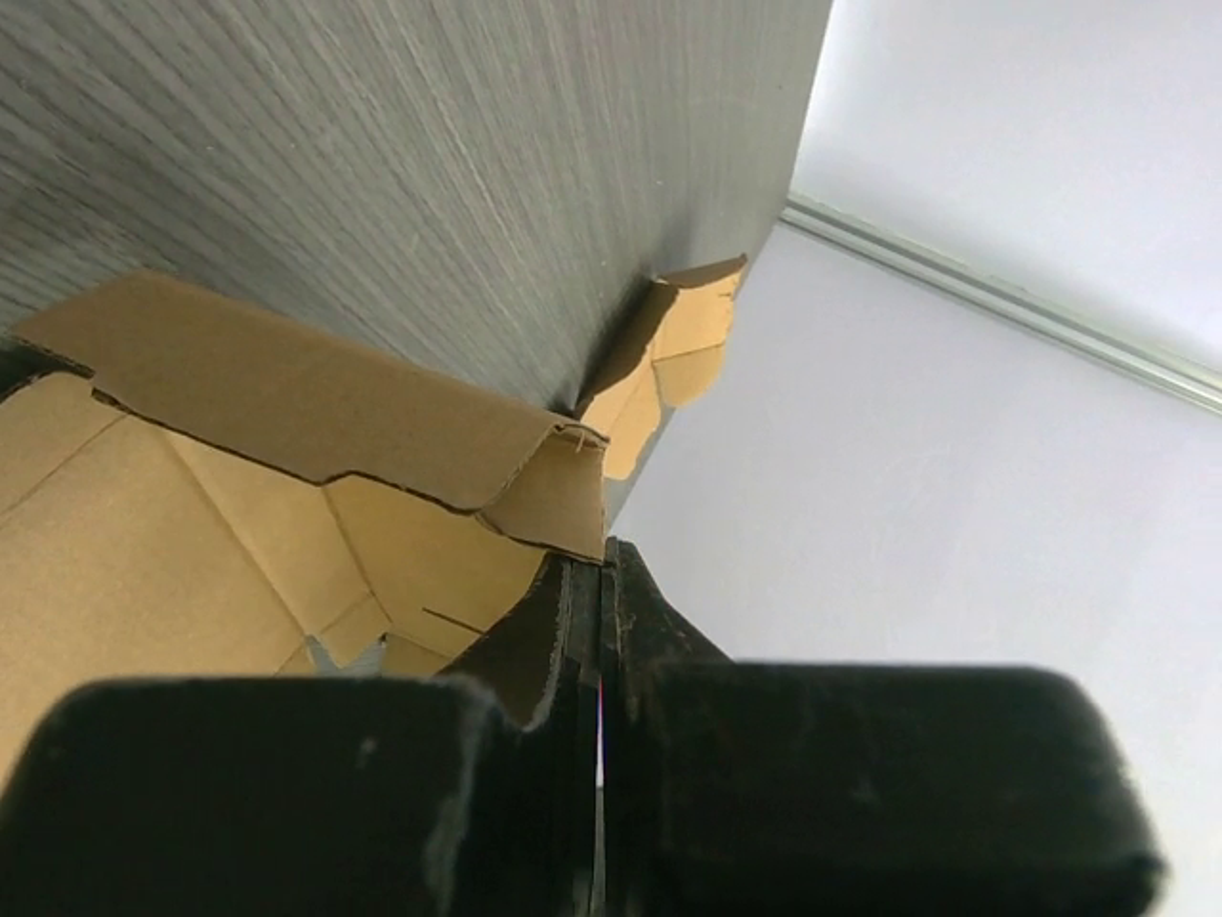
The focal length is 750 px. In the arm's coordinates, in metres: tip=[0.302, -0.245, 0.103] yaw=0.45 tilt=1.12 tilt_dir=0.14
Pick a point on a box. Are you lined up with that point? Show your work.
Box: at (316, 511)
Going straight down, the gripper lands at: (238, 379)
Gap right in the image ≈ -0.011 m, ignoring height (the point only appears right of the landing spot because of the viewpoint)
Gap up in the image ≈ -0.047 m
Image right, in the arm's axes = (cos(yaw), sin(yaw)) = (cos(0.45), sin(0.45)) = (0.900, 0.435)
Image up, in the arm's axes = (-sin(yaw), cos(yaw)) = (-0.435, 0.900)
Move = gap right * image right + gap up * image up = -0.011 * (0.900, 0.435) + (-0.047) * (-0.435, 0.900) = (0.011, -0.047) m
Goal = tip + move = (0.302, -0.245) + (0.011, -0.047) = (0.313, -0.292) m
Distance to move = sqrt(0.011^2 + (-0.047)^2) = 0.048 m
Lined up (within 0.02 m)? 0.048 >= 0.02, so no
